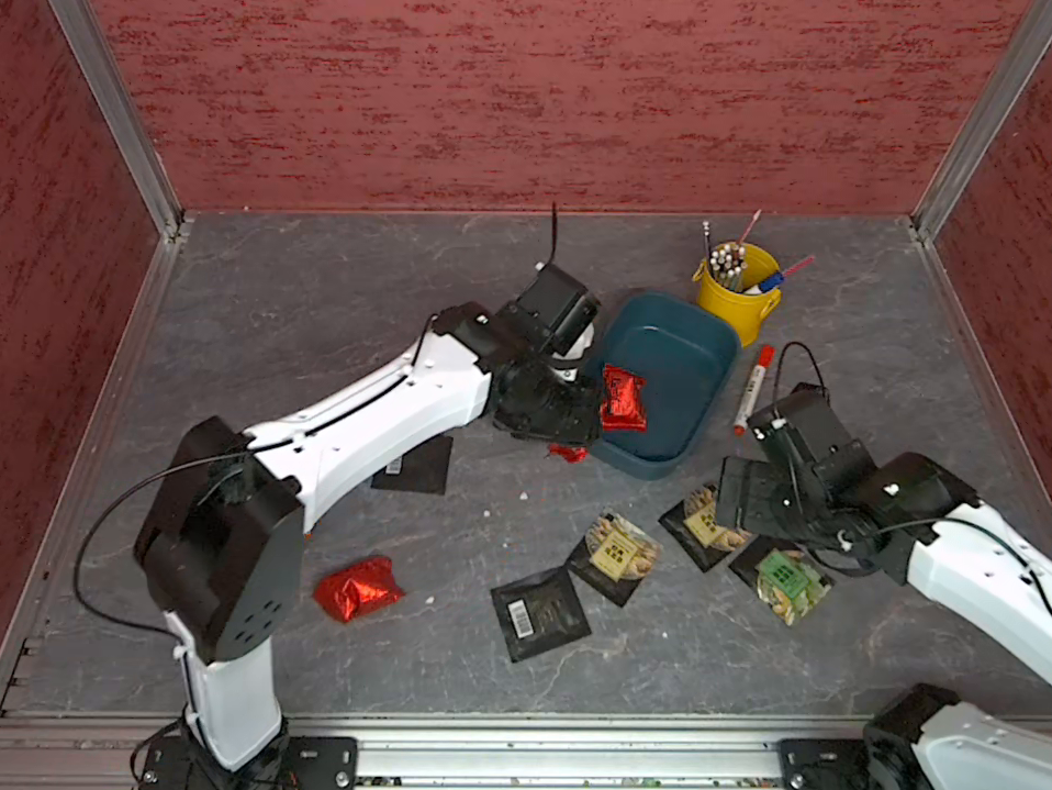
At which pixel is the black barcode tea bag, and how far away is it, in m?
(538, 612), 0.858 m
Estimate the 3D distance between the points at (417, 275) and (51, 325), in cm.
47.2
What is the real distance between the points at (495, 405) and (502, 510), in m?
0.346
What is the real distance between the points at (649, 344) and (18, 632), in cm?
82.5
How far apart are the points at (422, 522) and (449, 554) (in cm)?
4.8
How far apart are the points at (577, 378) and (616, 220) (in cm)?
51.1
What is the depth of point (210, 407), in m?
1.026
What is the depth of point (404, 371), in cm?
56.4
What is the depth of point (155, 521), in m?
0.498
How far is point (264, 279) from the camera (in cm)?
115.6
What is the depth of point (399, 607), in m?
0.863
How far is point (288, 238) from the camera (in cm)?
121.0
